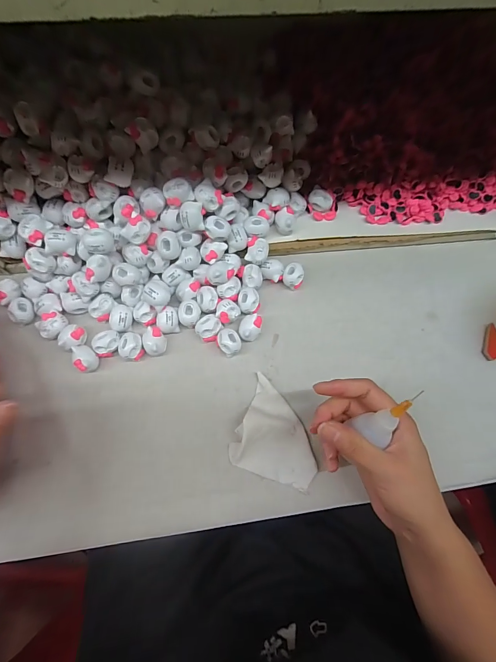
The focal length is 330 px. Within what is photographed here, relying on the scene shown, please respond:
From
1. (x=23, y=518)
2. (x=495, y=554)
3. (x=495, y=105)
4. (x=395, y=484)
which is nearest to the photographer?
(x=395, y=484)

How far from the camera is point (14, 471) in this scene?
276 millimetres

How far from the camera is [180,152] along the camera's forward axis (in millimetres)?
307

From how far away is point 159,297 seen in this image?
0.978 feet

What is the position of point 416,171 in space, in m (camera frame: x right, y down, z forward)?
(0.177, -0.168, 0.344)

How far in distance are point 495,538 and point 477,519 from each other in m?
0.033

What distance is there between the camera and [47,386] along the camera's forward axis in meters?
0.298

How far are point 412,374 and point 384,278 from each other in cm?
10.5

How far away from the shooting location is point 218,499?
0.901ft

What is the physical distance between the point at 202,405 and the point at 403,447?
0.171 m

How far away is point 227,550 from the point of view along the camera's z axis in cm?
33.9

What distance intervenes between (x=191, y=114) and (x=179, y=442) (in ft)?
0.988

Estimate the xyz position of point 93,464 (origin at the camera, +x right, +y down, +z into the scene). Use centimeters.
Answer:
(-13.5, 11.7, 28.5)

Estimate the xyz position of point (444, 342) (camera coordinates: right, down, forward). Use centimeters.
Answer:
(20.0, 1.2, 33.2)

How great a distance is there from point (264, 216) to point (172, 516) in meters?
0.287

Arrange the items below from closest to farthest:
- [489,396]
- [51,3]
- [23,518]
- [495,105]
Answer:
[51,3] → [23,518] → [489,396] → [495,105]

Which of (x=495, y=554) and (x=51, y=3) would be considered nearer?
(x=51, y=3)

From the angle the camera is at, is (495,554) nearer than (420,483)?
No

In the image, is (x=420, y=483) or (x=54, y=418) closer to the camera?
(x=420, y=483)

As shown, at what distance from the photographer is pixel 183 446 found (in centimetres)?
29.2

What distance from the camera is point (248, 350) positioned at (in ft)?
1.055

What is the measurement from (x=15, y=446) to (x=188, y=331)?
178 millimetres

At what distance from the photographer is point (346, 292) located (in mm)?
345
